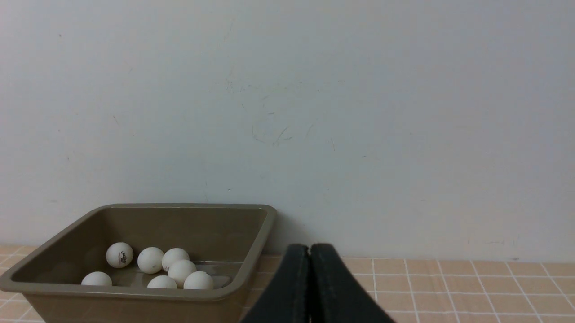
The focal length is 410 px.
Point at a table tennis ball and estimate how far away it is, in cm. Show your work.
Location: (120, 252)
Endpoints: (119, 242), (119, 268)
Size in the image = 268 - 242 = 26 px
Actual size ~ 3.9 cm
Depth = focal length * actual size / size in the image = 410 * 3.9 / 26 = 61.5 cm
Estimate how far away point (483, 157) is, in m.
0.56
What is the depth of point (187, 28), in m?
0.56
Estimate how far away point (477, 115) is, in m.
0.54
